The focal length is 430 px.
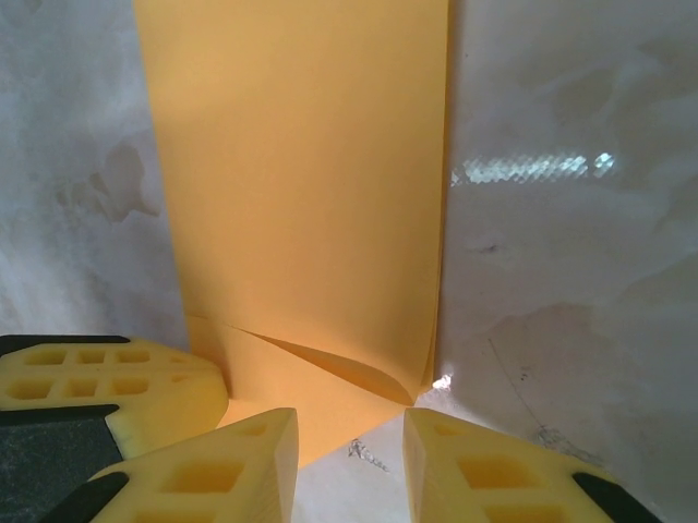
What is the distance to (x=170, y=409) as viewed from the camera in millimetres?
119

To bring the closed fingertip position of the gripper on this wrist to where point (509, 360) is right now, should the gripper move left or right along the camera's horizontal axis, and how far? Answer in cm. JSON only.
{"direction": "right", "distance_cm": 3.2}

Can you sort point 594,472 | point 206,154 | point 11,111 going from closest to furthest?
point 594,472, point 206,154, point 11,111

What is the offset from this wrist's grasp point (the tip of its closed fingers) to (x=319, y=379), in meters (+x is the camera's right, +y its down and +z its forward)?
(-0.009, -0.004, 0.026)

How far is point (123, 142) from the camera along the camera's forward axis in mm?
144

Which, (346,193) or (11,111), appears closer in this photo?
(346,193)

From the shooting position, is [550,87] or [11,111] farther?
[11,111]

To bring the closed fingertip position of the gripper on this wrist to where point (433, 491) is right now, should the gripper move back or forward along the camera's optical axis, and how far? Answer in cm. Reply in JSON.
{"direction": "back", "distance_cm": 2.9}

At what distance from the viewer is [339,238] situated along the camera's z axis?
0.337ft

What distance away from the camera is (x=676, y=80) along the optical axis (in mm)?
62

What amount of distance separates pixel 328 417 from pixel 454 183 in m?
0.074

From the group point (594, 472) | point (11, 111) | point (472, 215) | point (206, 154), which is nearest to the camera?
point (594, 472)

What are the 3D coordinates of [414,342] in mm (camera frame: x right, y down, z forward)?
(15, 17, 98)

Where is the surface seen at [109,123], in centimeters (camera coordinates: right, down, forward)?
(-8.2, -4.9, 14.6)

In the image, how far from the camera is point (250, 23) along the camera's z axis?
0.102 m

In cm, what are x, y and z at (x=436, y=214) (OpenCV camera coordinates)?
(1.8, -1.1, 8.7)

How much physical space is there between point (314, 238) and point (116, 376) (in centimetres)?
7.2

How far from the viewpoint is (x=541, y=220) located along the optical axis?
77 mm

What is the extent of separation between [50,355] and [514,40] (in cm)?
14.5

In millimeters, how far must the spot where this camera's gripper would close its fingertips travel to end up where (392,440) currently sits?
22

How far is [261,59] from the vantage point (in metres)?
0.103

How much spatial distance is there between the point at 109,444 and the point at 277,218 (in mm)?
70

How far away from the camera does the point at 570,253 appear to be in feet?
0.248

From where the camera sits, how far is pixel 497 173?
3.12 inches

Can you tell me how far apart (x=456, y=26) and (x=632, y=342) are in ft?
0.210
